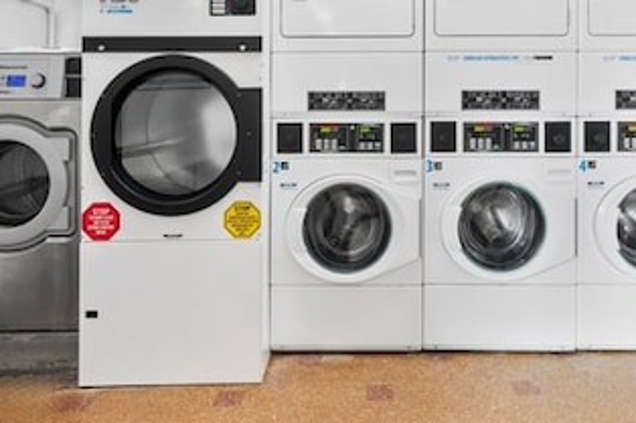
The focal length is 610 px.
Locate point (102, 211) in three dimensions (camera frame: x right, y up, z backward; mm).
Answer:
(-887, 10, -2499)

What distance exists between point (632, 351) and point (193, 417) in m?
2.05

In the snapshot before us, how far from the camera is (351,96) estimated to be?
2.81 meters

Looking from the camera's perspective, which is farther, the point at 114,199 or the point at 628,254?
the point at 628,254

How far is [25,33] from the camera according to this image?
365 centimetres

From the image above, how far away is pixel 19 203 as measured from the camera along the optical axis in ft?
9.29

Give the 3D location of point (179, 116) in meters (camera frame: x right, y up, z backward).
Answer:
(-0.60, 0.42, -2.56)

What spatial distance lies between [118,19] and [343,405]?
1790mm

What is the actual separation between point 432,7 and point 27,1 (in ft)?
8.25

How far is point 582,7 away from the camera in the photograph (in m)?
2.75

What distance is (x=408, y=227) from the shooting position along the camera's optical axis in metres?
2.86

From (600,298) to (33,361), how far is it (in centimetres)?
259

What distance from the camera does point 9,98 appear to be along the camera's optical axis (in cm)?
263

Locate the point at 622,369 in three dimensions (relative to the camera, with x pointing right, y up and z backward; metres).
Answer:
(1.35, -0.68, -2.84)

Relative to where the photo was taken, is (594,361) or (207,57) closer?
(207,57)

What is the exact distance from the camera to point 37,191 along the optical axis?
282 centimetres

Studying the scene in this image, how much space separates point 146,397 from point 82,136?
1091 mm

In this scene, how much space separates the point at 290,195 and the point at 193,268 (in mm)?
574

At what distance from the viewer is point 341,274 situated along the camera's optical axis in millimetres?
2884

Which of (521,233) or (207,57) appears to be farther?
(521,233)

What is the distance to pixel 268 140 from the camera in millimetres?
2716
